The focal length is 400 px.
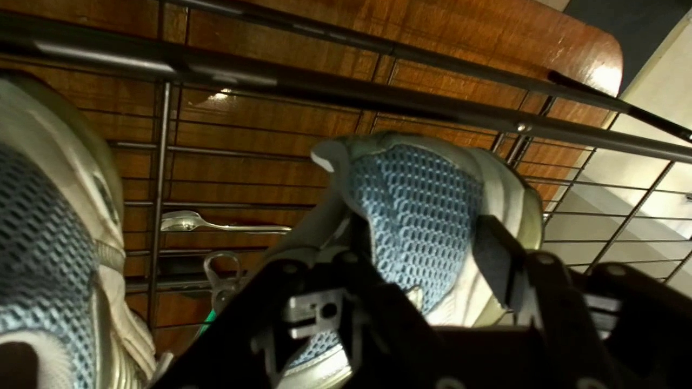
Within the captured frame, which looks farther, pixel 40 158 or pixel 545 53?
pixel 545 53

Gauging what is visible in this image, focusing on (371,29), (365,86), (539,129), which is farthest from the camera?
(371,29)

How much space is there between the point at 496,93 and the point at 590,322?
0.60 meters

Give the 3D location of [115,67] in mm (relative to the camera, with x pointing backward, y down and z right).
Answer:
(-142, -46, -83)

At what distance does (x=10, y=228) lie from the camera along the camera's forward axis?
102mm

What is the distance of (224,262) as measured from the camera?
2.041ft

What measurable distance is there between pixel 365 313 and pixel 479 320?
0.351ft

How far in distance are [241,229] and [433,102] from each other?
1.452 feet

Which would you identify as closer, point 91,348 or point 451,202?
point 91,348

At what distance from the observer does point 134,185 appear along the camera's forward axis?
1.651ft

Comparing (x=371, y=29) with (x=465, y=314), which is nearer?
(x=465, y=314)

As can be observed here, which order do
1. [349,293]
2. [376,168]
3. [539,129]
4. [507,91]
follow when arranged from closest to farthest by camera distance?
[349,293], [376,168], [539,129], [507,91]

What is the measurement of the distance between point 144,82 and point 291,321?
16.51 inches

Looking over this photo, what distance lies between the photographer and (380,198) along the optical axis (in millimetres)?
156

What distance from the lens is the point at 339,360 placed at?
0.505 ft

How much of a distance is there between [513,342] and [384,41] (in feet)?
1.11

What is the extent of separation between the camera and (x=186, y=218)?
541 millimetres

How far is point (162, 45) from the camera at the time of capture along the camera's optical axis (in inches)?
5.75

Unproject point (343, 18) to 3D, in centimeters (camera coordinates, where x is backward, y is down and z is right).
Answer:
(-48.5, -21.8, -0.6)

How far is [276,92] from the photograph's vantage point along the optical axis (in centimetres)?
17.1

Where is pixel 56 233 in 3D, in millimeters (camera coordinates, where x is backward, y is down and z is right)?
(-116, 11, -85)

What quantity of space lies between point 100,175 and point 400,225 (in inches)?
4.45

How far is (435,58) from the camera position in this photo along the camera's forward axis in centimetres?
41.0
